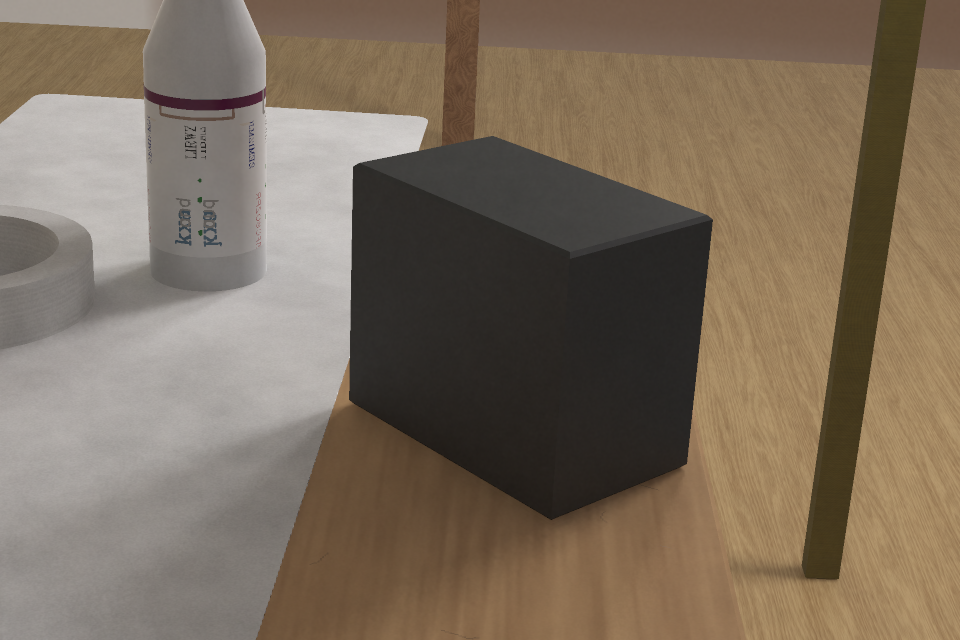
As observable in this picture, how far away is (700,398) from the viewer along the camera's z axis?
2.84 m

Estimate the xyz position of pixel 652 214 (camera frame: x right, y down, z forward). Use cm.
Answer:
(5.4, -3.3, 51.7)

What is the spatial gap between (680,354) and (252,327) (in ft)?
0.63

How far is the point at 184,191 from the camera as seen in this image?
2.170 ft

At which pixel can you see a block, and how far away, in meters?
(526, 318), 0.502 meters

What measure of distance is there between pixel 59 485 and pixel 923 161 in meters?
3.94

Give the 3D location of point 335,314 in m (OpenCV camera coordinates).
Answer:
(-0.058, -0.002, 0.662)

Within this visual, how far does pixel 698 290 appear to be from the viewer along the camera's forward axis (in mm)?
527

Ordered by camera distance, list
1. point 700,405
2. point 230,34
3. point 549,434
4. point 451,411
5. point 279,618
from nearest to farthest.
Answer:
point 279,618 < point 549,434 < point 451,411 < point 230,34 < point 700,405

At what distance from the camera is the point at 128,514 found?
0.51m

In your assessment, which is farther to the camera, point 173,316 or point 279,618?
point 173,316

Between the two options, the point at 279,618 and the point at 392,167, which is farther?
the point at 392,167

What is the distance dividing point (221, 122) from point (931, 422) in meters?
2.32

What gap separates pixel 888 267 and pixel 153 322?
9.865ft

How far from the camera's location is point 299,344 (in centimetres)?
63.3

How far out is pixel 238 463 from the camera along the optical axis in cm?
54.1

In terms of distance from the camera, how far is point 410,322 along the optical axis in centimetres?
54.9

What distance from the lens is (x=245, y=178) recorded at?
2.189ft
